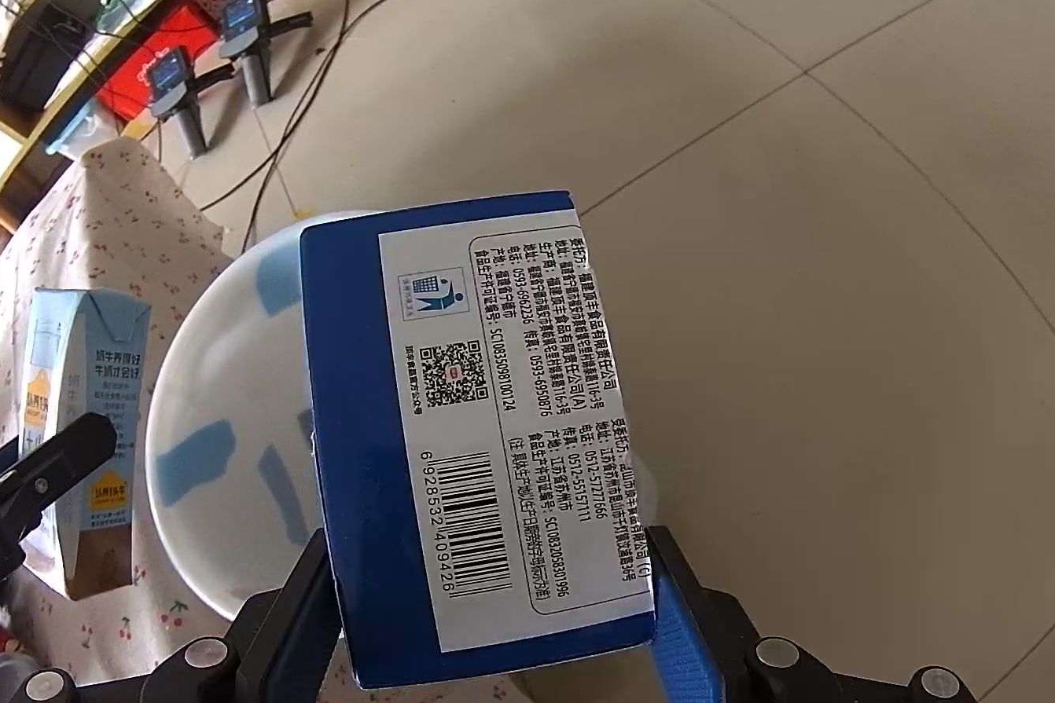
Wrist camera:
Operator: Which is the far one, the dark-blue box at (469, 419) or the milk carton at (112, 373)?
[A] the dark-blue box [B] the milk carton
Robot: [B]
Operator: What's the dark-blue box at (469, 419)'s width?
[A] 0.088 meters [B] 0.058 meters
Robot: [B]
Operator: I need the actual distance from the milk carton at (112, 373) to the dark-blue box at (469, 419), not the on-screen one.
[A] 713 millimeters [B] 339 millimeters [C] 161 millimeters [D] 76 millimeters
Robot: [C]
